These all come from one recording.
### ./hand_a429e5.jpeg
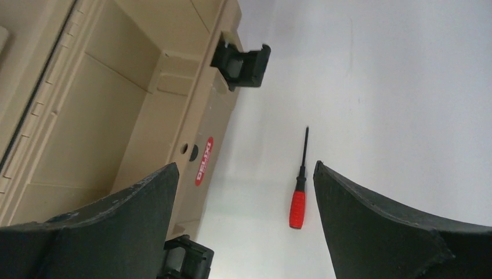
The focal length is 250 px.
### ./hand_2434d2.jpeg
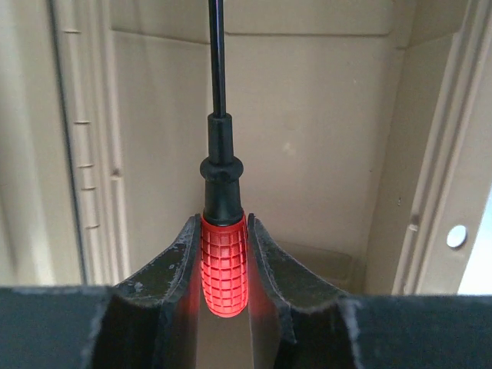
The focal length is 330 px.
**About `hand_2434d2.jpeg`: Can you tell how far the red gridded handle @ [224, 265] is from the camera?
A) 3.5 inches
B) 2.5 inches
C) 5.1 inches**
A

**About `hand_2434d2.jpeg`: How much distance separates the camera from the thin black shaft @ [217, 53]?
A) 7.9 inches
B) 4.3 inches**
B

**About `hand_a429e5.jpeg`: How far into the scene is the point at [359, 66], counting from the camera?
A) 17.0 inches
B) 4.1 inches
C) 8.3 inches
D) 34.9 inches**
A

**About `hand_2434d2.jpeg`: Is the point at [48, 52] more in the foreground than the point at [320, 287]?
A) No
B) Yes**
A

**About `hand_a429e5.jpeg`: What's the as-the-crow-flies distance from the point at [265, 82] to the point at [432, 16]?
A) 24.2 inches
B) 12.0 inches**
B

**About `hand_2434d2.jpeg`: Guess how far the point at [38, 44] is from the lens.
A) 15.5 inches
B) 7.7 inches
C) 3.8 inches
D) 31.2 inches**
B

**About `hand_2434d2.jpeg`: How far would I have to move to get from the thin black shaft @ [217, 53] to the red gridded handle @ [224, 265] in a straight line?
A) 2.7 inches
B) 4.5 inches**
A

